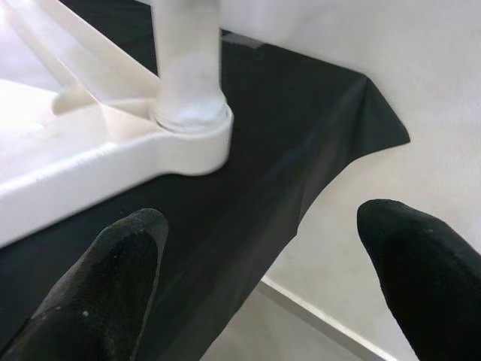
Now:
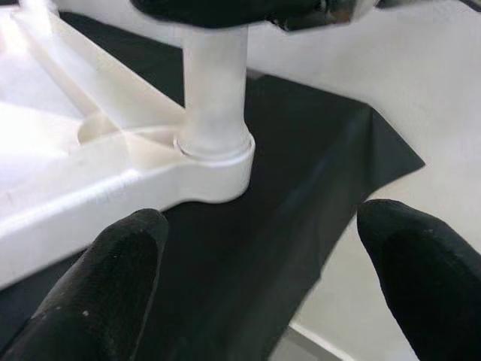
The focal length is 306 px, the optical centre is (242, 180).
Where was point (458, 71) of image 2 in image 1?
[447, 45]
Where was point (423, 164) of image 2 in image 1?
[411, 137]
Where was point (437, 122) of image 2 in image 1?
[425, 97]
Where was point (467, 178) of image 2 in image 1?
[453, 151]
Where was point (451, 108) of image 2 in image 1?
[439, 82]
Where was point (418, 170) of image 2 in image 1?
[407, 143]
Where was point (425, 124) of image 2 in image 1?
[414, 98]
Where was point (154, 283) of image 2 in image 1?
on the gripper
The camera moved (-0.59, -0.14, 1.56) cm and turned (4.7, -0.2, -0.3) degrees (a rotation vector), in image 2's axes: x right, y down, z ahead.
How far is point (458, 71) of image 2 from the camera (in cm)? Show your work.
In image 1: (447, 45)
Lens distortion: small
With the camera's turn undone = (447, 45) rotated by (-4.7, 0.2, 0.3) degrees = (443, 75)
Parallax in x = 443 - 458 = -15 px
Pixels from centre = 443 - 242 = 201 px
Depth = (focal length * move right - pixels from centre * move ahead) / parallax = (306 * (-0.59) - 201 * 1.56) / (-15) = (-180.54 - 313.56) / (-15) = -494.1 / (-15) = 32.9 cm
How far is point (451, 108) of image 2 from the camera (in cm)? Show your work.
In image 1: (439, 82)
Lens distortion: small
With the camera's turn undone = (439, 82) rotated by (-4.7, 0.2, 0.3) degrees = (437, 110)
Parallax in x = 437 - 451 = -14 px
Pixels from centre = 437 - 242 = 195 px
Depth = (focal length * move right - pixels from centre * move ahead) / parallax = (306 * (-0.59) - 195 * 1.56) / (-14) = (-180.54 - 304.2) / (-14) = -484.74 / (-14) = 34.6 cm
